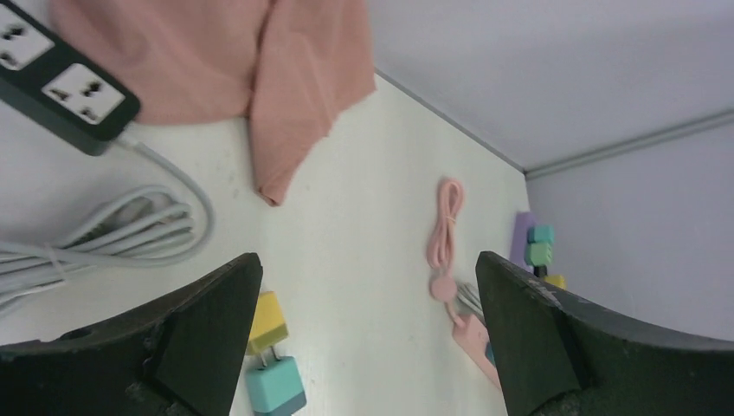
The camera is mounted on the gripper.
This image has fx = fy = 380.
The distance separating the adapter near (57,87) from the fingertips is 0.252 meters.
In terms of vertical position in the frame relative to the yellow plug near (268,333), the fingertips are further up.
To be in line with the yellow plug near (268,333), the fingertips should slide 0.089 meters left.
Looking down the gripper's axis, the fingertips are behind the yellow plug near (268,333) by 0.044 meters.
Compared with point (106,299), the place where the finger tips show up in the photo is higher.
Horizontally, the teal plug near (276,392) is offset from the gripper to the left.
